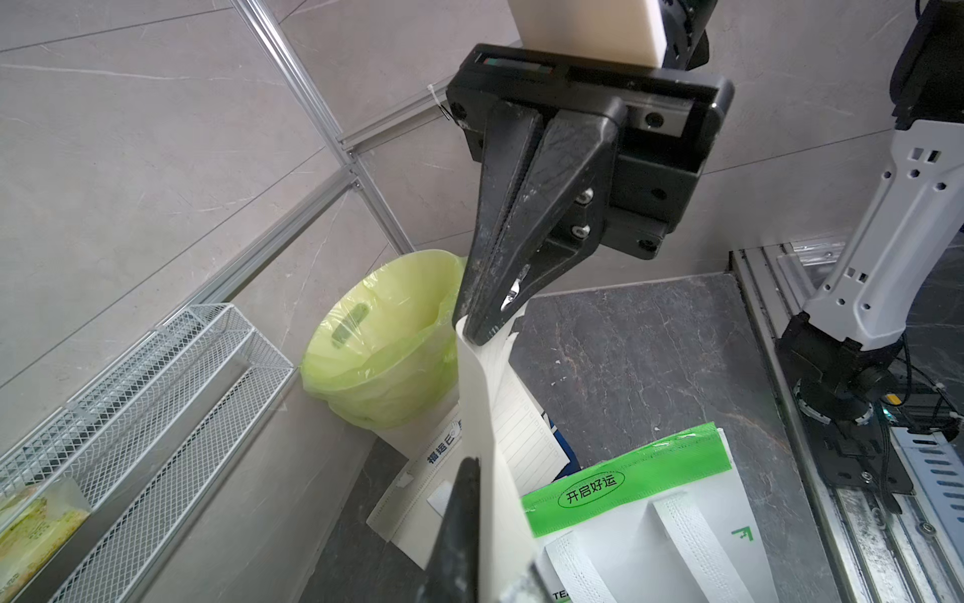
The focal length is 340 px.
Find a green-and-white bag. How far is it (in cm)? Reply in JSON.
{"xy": [644, 528], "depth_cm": 24.8}
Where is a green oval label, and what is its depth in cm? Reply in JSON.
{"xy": [587, 491], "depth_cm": 24.6}
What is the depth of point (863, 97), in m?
0.477
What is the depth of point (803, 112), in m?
0.506
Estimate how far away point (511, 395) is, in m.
0.370
